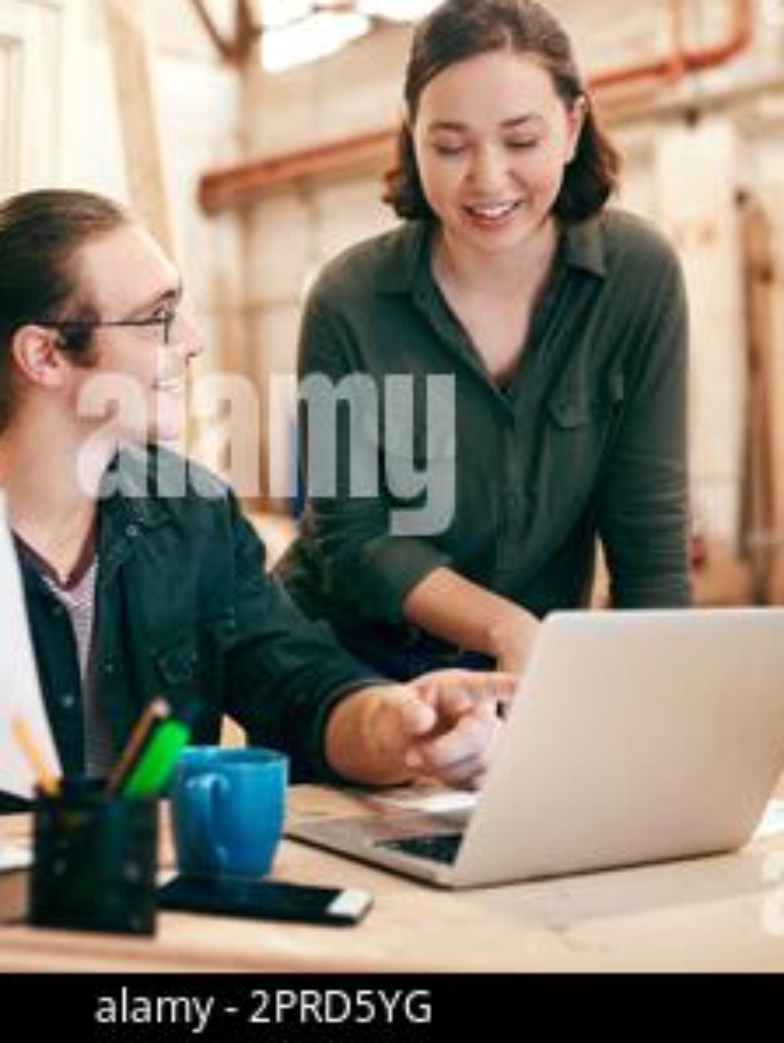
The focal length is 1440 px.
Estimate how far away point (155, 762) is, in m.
0.777
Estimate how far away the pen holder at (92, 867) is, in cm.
75.8
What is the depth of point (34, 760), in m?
0.871
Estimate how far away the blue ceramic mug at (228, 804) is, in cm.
92.7
